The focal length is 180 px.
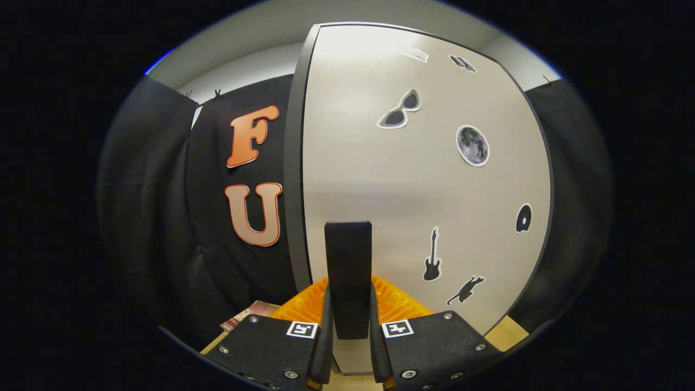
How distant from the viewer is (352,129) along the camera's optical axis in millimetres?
130

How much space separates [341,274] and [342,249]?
0.020 metres

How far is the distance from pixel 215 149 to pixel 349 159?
75.6 cm

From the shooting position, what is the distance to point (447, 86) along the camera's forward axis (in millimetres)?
125

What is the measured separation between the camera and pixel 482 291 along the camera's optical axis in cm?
14.6

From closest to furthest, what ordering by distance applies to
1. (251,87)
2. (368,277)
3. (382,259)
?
(368,277)
(382,259)
(251,87)

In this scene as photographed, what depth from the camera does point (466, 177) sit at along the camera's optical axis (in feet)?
0.440

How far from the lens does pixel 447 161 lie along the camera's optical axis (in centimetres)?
13.3

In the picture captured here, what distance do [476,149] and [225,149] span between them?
79.5 centimetres

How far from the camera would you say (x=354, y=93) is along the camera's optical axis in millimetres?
127

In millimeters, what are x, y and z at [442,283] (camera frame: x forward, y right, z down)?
(144, 89, 92)

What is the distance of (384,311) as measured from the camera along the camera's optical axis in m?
0.080

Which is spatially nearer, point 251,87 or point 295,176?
point 295,176

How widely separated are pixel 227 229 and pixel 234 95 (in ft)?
2.341

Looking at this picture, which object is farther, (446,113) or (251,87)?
(251,87)

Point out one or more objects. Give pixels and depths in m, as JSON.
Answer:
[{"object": "black upright handle", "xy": [348, 255], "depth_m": 0.108}, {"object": "shoe cabinet door", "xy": [423, 179], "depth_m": 0.135}]

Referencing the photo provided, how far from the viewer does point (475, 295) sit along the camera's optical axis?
0.146m

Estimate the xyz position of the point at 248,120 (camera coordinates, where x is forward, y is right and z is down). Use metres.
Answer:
(0.565, -0.426, -0.388)
